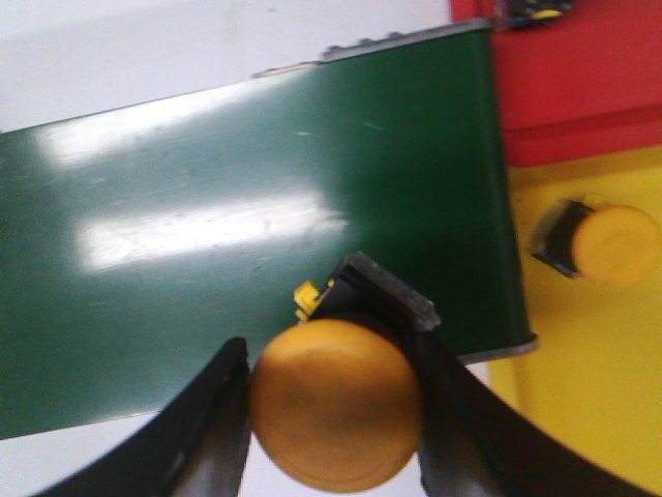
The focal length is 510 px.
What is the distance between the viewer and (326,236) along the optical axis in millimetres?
244

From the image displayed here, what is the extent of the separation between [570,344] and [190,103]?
25.3cm

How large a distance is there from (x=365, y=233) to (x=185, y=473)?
0.18 m

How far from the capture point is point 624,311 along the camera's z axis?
0.30 metres

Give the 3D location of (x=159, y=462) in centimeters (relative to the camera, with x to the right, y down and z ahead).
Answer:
(-2.2, 3.0, 6.8)

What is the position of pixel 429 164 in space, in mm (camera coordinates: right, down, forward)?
(48, -34, 238)

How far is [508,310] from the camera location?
0.24 meters

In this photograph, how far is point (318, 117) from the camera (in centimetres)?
24.0

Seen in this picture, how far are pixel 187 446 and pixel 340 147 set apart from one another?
18.5 centimetres

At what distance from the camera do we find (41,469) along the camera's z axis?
337 mm

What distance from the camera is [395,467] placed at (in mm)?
95

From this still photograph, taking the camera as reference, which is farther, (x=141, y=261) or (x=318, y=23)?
(x=318, y=23)

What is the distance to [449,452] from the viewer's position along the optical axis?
0.280ft

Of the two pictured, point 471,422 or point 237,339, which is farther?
point 237,339

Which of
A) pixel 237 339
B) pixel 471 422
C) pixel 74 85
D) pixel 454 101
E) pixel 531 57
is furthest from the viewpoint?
pixel 74 85

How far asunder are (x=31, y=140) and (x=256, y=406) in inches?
8.35

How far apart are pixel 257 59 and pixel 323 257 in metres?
0.14

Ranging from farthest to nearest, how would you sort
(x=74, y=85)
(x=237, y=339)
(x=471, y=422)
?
(x=74, y=85), (x=237, y=339), (x=471, y=422)

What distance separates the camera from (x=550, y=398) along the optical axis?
12.09 inches

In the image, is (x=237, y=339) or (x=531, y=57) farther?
(x=531, y=57)

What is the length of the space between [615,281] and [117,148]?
239mm

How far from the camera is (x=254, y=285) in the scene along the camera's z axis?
24.7 cm

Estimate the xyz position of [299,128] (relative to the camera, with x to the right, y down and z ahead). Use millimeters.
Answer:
(-13, -51, 241)
